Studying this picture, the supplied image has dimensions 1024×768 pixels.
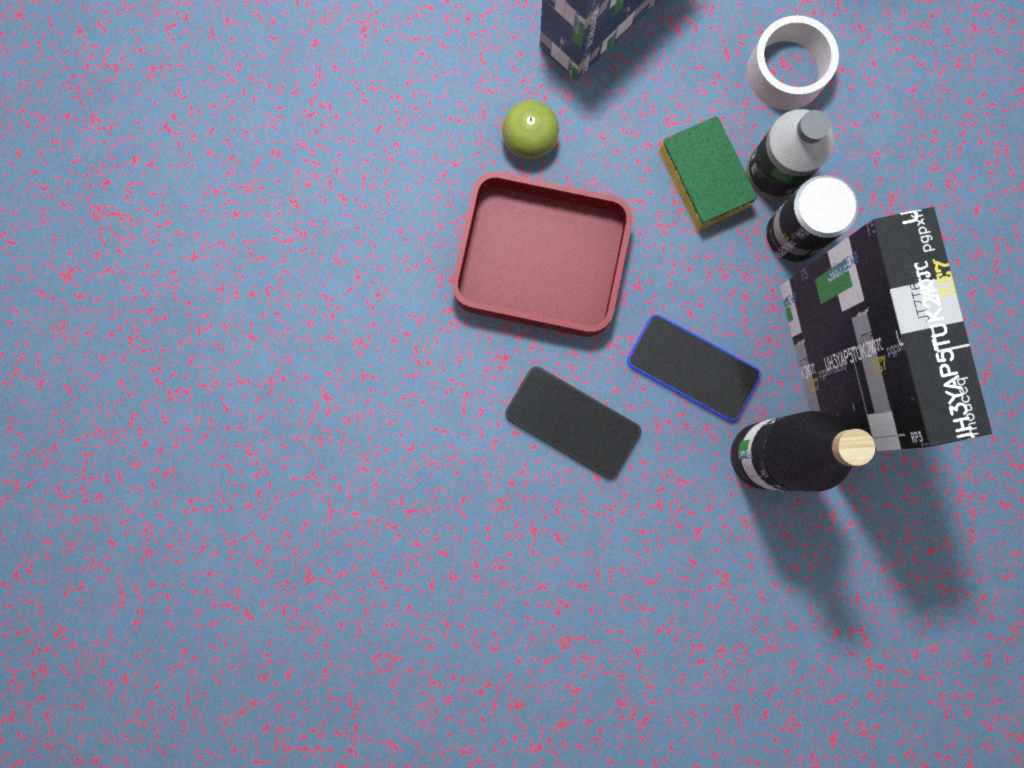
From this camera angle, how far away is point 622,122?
114.3cm

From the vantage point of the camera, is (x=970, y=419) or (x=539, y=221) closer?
(x=970, y=419)

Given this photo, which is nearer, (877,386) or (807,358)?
(877,386)

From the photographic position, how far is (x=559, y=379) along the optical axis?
1.11 meters

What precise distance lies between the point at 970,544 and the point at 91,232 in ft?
3.48

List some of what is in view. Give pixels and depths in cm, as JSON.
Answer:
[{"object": "sponge", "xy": [707, 173], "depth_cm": 109.9}, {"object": "phone", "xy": [573, 422], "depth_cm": 110.2}]

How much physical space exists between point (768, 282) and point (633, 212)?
6.87 inches

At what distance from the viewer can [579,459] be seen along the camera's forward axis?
1.10 m

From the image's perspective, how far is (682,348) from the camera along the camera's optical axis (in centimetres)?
110.9

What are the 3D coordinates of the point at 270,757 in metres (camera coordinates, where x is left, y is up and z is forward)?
(0.265, -0.410, 1.076)

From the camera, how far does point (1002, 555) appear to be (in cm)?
109.5

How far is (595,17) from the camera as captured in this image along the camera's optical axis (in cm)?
101.4

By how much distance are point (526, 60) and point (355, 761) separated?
2.687 feet

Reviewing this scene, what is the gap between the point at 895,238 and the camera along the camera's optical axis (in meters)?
0.83

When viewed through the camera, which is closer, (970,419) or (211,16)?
(970,419)

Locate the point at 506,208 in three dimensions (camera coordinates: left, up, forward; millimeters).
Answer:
(6, 202, 1131)

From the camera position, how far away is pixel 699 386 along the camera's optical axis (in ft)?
3.63

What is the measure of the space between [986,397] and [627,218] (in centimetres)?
45.6
